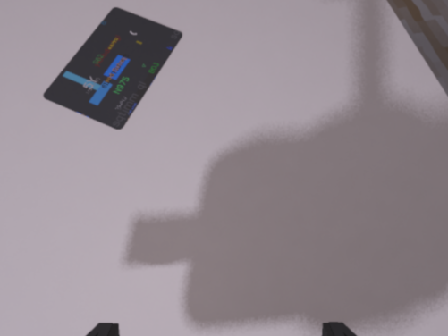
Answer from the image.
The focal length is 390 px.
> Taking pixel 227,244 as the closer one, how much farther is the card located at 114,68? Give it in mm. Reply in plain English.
The front-to-back separation from pixel 227,244 back to the card located at 114,68 is 40mm.
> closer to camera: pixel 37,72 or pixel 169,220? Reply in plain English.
Measured from the camera, the closer of pixel 37,72 and pixel 169,220 is pixel 169,220.
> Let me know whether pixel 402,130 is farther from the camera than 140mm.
Yes.
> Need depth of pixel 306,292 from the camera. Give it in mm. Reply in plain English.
The depth of pixel 306,292 is 199mm.
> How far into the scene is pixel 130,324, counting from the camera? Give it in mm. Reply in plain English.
In camera coordinates, pixel 130,324 has a depth of 185mm.
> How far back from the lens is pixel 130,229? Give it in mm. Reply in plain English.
The image puts pixel 130,229 at a depth of 203mm.
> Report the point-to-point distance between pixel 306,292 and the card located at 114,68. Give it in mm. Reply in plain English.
Measured point to point, pixel 306,292 and the card located at 114,68 are 174mm apart.
